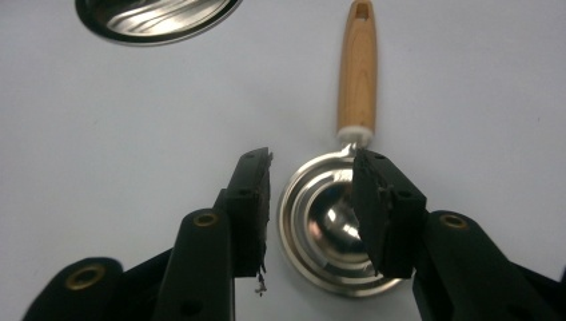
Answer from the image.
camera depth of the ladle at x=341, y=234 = 143 mm.
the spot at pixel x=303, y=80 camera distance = 199 mm.
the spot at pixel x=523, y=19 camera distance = 216 mm.
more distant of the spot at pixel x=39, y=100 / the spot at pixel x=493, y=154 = The spot at pixel x=39, y=100.
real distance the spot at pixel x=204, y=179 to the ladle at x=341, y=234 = 84 mm.
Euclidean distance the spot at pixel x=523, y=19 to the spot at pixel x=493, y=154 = 125 mm.
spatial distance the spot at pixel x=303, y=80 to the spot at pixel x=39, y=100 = 185 mm.
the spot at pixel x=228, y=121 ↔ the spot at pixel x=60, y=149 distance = 109 mm.
